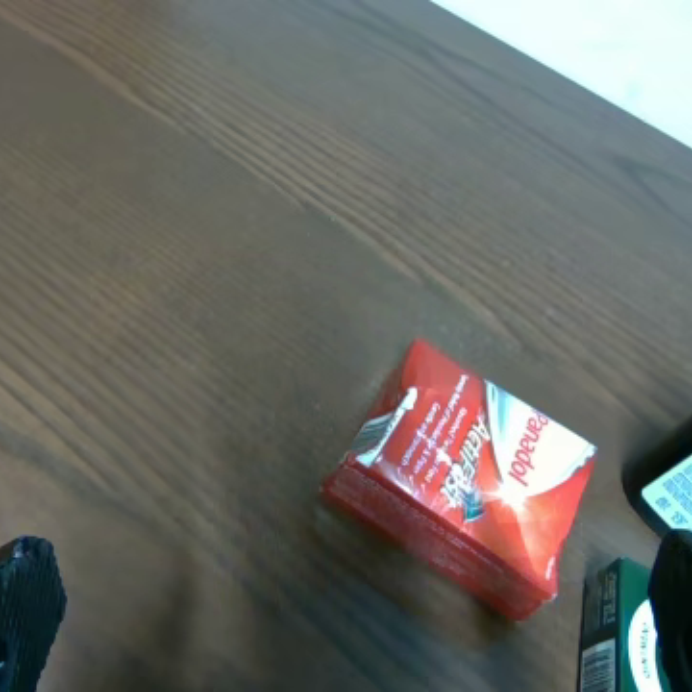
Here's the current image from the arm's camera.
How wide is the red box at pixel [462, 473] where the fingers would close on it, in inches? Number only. 3.1
